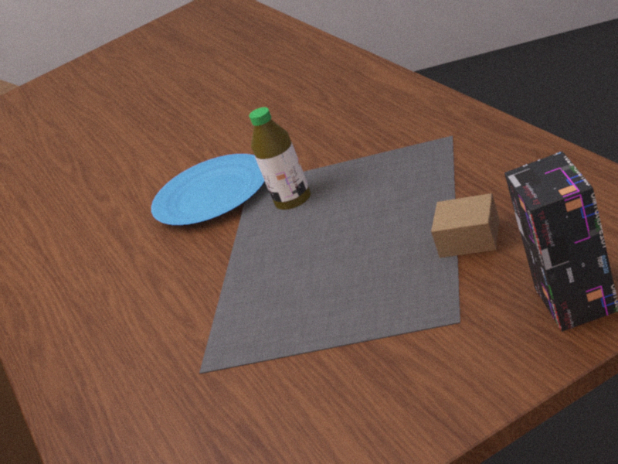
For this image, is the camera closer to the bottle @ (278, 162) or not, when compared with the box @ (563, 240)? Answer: no
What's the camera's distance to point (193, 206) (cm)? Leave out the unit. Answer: 169
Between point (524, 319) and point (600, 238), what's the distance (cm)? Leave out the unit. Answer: 14
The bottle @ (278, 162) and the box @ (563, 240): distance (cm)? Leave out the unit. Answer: 55
